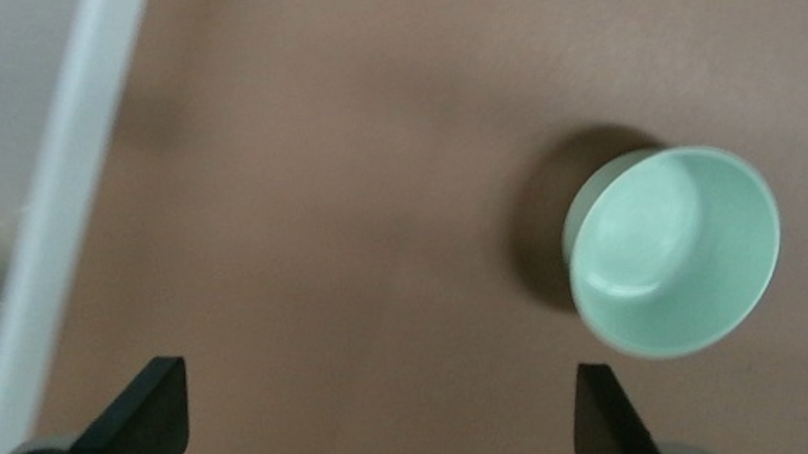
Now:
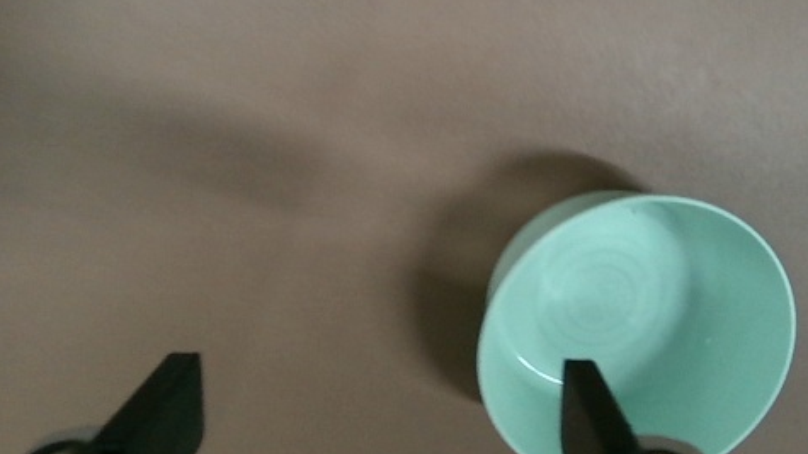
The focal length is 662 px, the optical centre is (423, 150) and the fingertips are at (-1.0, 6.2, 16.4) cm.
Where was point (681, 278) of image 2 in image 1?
[696, 208]
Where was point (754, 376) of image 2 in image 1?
[751, 271]
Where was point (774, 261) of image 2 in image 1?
[763, 189]
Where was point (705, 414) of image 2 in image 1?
[718, 301]
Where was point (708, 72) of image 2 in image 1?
[708, 62]
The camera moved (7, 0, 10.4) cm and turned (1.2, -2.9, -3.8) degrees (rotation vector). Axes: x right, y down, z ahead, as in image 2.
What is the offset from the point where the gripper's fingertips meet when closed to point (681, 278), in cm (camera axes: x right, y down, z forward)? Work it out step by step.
Match in image 1: (696, 208)
Lens distortion: small
Without the rotation = (696, 208) rotated by (-1.2, 2.9, 3.8) degrees = (732, 243)
Parallax in x = 732 - 681 = 51 px
Pixels from centre = 732 - 423 = 309 px
Depth = (focal length * move right - pixels from centre * move ahead) / parallax = (662 * 7 - 309 * 10.4) / 51 = (4634 - 3213.6) / 51 = 1420.4 / 51 = 27.9 cm
Right of the camera = (x - centre x) * depth / focal length = (681 - 423) * 27.9 / 662 = 10.9 cm
Down from the camera = (y - centre y) * depth / focal length = (278 - 150) * 27.9 / 662 = 5.4 cm
From the fingertips = (right, down, depth) - fingertips = (10.9, 5.4, 27.9) - (-1.0, 6.2, 16.4) = (11.9, -0.8, 11.5) cm
Between the fingers? no
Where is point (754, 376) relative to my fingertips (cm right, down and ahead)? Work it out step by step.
Match in image 1: (751, 271)
Lens distortion: small
Without the rotation = (751, 271) rotated by (-1.2, 2.9, 3.8) degrees = (786, 312)
Parallax in y = 312 - 376 = -64 px
Pixels from centre = 312 - 150 = 162 px
Depth = (focal length * move down - pixels from centre * move ahead) / parallax = (662 * 0 - 162 * 10.4) / (-64) = (0 - 1684.8) / (-64) = -1684.8 / (-64) = 26.3 cm
Right of the camera ≈ 13.3 cm
Down from the camera ≈ 9.1 cm
From the fingertips = (right, down, depth) - fingertips = (13.3, 9.1, 26.3) - (-1.0, 6.2, 16.4) = (14.3, 2.9, 9.9) cm
Between the fingers? no
